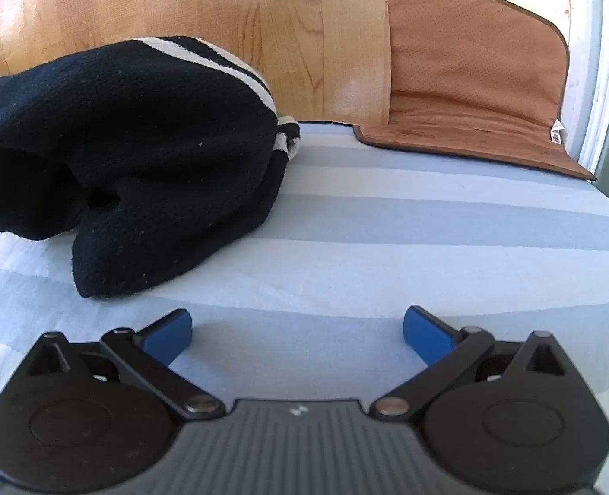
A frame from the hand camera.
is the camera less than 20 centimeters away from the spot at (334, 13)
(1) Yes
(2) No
(2) No
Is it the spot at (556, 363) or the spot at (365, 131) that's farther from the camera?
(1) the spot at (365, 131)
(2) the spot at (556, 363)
(1) the spot at (365, 131)
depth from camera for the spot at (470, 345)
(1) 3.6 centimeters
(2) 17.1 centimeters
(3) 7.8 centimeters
(3) 7.8 centimeters
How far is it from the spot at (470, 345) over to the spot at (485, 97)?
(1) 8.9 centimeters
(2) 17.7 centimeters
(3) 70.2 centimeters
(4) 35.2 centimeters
(4) 35.2 centimeters
